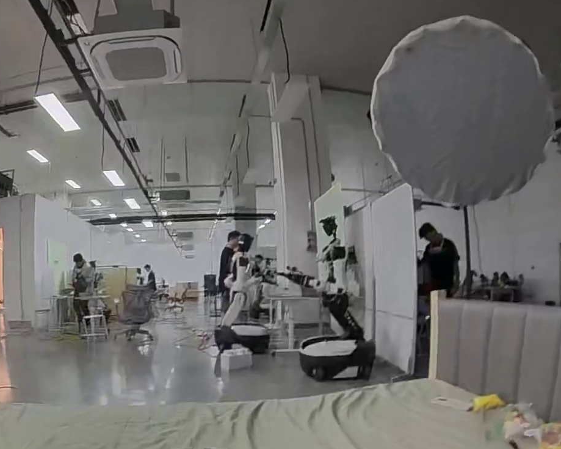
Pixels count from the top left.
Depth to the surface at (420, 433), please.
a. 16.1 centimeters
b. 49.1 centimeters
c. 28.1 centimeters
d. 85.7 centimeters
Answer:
d
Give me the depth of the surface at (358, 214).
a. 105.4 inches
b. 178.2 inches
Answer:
b
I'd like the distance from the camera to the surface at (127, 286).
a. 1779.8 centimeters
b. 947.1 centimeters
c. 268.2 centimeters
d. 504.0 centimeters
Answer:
d
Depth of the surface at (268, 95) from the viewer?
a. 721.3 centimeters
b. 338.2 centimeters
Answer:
a
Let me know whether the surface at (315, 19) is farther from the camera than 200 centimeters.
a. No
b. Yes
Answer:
b
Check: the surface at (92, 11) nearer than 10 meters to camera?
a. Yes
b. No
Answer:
a
